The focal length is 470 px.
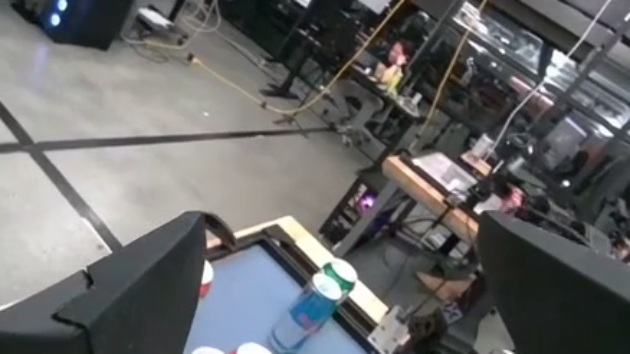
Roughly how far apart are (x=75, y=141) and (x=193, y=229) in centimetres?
250.3

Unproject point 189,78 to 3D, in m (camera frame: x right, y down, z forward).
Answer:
(-1.073, -0.839, 3.880)

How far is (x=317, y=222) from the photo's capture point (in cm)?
314.9

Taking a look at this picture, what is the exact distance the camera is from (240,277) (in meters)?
0.846

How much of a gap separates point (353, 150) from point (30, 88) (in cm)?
322.0

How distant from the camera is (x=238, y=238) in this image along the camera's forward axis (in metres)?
0.896

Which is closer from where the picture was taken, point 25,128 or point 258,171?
point 25,128

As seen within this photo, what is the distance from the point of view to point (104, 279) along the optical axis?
7.1cm

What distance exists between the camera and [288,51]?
4.846 m

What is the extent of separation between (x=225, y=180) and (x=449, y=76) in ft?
7.567

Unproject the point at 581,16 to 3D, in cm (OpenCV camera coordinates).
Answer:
(217.1, -130.9, 376.1)

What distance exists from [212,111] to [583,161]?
2.691 m

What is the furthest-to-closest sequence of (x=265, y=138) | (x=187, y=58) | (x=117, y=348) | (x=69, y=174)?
1. (x=187, y=58)
2. (x=265, y=138)
3. (x=69, y=174)
4. (x=117, y=348)

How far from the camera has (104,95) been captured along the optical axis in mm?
2836

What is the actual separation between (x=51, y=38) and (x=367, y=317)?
3.003m

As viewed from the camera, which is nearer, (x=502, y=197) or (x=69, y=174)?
(x=69, y=174)

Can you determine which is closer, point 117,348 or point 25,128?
point 117,348

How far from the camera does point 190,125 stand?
3168mm

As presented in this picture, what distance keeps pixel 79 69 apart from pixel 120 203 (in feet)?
4.205

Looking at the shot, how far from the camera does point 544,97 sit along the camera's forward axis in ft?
12.911

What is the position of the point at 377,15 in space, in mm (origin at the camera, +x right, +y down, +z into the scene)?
(556, -1448, 4099)

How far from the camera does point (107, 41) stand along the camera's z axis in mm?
3219

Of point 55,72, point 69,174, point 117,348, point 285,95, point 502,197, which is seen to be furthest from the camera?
point 285,95
